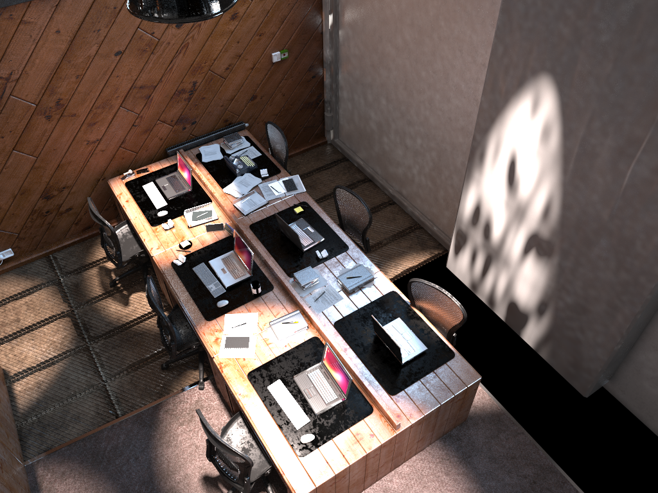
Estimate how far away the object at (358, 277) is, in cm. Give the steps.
Endpoints: (343, 288), (370, 271)
Real size ≈ 29.8 cm
Size in pixels = √((370 - 343)² + (288 - 271)²) = 32 px
Focal length ≈ 570 px
Distance = focal length × real size / size in pixels = 570 × 29.8 / 32 = 530.8 cm
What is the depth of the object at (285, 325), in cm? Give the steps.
Endpoints: (263, 337), (299, 311)
Real size ≈ 38.5 cm
Size in pixels = √((299 - 263)² + (337 - 311)²) = 44 px
Distance = focal length × real size / size in pixels = 570 × 38.5 / 44 = 498.8 cm
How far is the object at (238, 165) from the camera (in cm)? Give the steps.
Endpoints: (226, 164), (256, 164)
Real size ≈ 33.5 cm
Size in pixels = 256 - 226 = 30 px
Distance = focal length × real size / size in pixels = 570 × 33.5 / 30 = 636.5 cm
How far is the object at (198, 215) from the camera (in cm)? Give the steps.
Endpoints: (185, 219), (215, 210)
Real size ≈ 32.1 cm
Size in pixels = √((215 - 185)² + (219 - 210)²) = 31 px
Distance = focal length × real size / size in pixels = 570 × 32.1 / 31 = 590.2 cm
